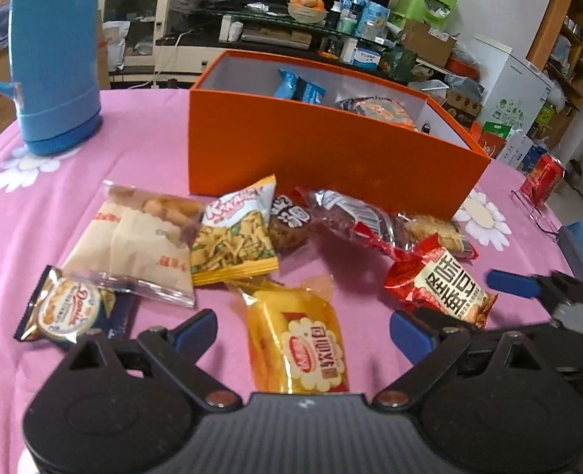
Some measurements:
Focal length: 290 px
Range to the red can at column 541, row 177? 411mm, roughly.
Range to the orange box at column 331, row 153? 233mm, roughly.
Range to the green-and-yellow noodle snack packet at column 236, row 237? 195mm, roughly.
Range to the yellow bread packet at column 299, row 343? 140mm, roughly.
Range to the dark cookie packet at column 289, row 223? 217mm, roughly.
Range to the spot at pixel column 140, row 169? 273mm, roughly.
